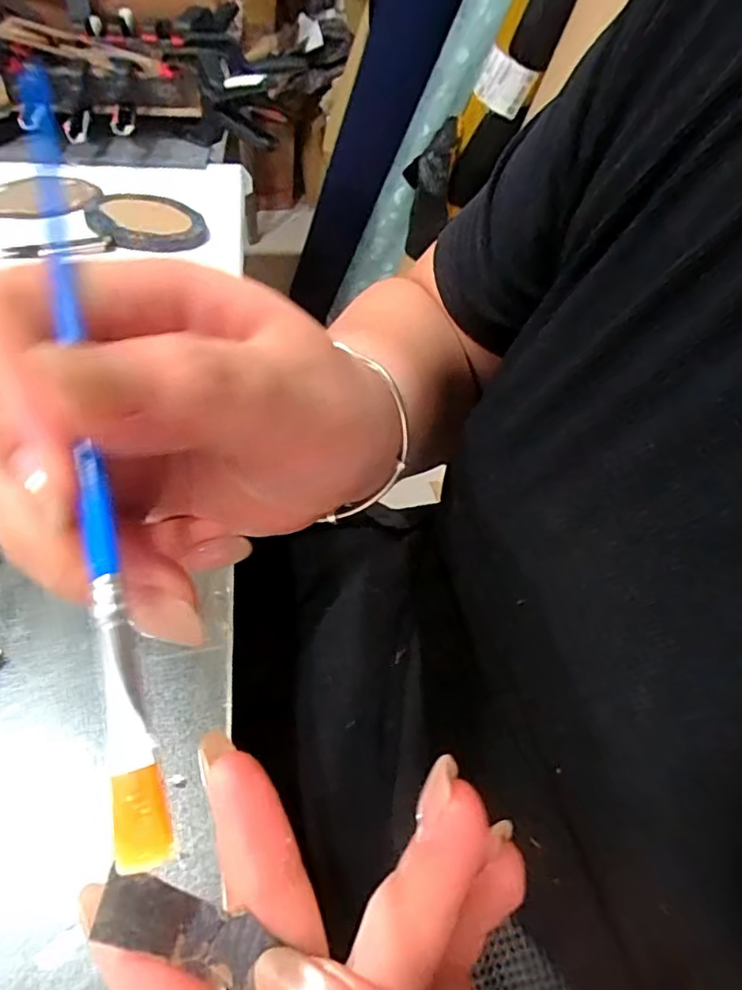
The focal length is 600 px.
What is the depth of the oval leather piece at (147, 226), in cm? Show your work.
Opposite edges: (85, 219), (208, 229)
Actual size ~ 12.5 cm
Size in pixels = sqrt((208 - 85)**2 + (229 - 219)**2) = 123 px
Depth = focal length * actual size / size in pixels = 600 * 12.5 / 123 = 61.0 cm
